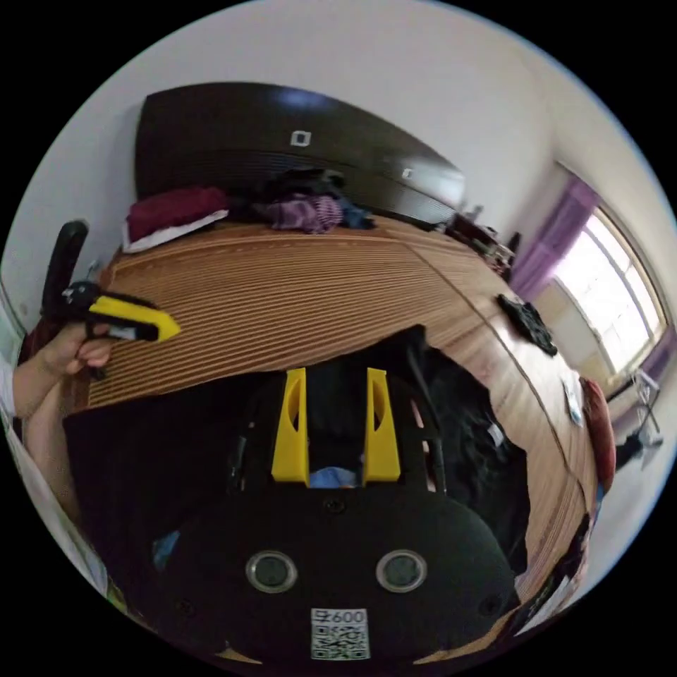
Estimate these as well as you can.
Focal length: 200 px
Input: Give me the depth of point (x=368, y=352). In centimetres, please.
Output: Looks like 40.1 cm.
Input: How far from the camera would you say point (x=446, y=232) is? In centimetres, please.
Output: Roughly 164.2 cm.
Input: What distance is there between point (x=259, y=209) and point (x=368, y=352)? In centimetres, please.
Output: roughly 72.1 cm
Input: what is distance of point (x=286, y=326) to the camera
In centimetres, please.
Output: 38.9 cm.
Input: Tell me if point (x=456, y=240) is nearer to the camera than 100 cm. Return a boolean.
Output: false
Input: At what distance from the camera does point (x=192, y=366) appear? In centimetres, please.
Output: Somewhere near 28.6 cm.
